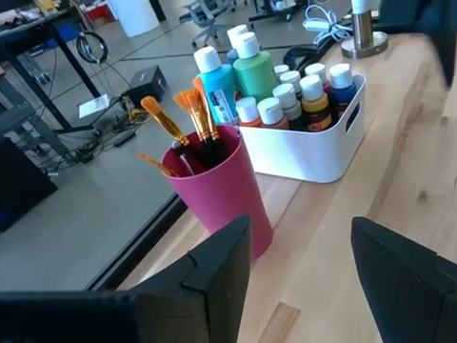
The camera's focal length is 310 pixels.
Input: Camera view: the magenta cup left or right of the gripper? Use a full sentence.
Output: To grasp the magenta cup, the jaws have to slide left.
Input: The gripper should point straight at the white cap at 207,55. How far must it move in each in-plane direction? Use a full sentence.
Output: The in-plane displacement between the gripper axis and the white cap at 207,55 amounts to 0.087 m to the left and 0.063 m up.
Input: camera to the bottle at 253,67 distance pls
Use a full sentence.
Output: The picture puts the bottle at 253,67 at a depth of 0.346 m.
Input: From the wrist camera view, is the bottle at 253,67 on the gripper's left side? Yes or no?
Output: Yes
Input: In this picture, how far from the camera is the white cap at 207,55? Use a full sentence.
Output: The range from the camera to the white cap at 207,55 is 0.350 m.
